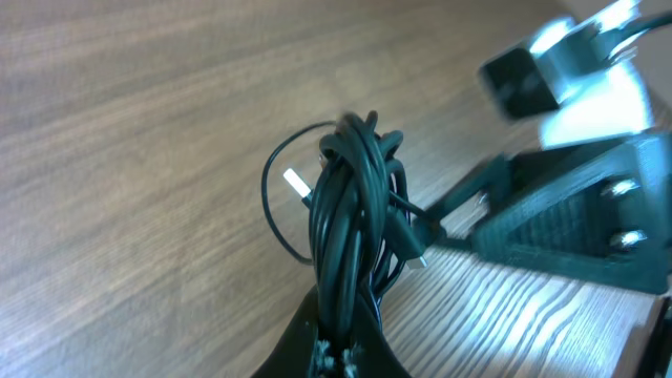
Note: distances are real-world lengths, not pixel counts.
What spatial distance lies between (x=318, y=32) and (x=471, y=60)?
224mm

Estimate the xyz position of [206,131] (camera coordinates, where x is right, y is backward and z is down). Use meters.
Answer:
(-0.116, -0.303, -0.052)

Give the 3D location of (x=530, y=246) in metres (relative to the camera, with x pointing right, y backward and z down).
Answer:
(0.080, -0.139, 0.023)

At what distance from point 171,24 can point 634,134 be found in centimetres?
38.0

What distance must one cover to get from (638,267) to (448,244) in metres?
0.08

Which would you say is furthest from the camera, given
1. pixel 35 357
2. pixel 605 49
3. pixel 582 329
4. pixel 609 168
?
pixel 582 329

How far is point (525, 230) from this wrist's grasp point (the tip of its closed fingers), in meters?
0.09

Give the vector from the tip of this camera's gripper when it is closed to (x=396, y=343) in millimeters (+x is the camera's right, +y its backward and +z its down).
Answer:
(50, -184, 93)

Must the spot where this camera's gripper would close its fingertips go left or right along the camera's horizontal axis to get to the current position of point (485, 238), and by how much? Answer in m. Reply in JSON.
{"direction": "right", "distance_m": 0.061}

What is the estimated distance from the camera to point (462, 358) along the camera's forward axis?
29.2 centimetres

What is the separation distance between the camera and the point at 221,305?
0.25 meters

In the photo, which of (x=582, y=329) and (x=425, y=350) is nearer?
(x=425, y=350)

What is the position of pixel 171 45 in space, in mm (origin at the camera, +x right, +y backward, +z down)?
(-161, -329, -141)

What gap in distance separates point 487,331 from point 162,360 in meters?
0.27

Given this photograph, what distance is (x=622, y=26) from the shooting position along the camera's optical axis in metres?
0.17

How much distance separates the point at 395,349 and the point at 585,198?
193mm

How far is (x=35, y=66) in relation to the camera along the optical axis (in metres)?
0.28

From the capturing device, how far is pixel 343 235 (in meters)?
0.08

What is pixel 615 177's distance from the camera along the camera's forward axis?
13.9 centimetres

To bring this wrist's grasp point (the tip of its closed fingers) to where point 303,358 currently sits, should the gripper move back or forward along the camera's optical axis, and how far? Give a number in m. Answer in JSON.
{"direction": "back", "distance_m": 0.036}

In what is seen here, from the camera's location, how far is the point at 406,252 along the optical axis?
15.4cm

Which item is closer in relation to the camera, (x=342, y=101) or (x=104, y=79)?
(x=104, y=79)

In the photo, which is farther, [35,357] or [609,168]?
[35,357]

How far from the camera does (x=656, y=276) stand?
0.14 metres

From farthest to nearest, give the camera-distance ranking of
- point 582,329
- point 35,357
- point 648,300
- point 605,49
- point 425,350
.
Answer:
point 648,300 > point 582,329 > point 425,350 > point 35,357 > point 605,49

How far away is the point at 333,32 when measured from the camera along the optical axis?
1.343ft

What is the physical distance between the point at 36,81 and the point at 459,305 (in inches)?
16.08
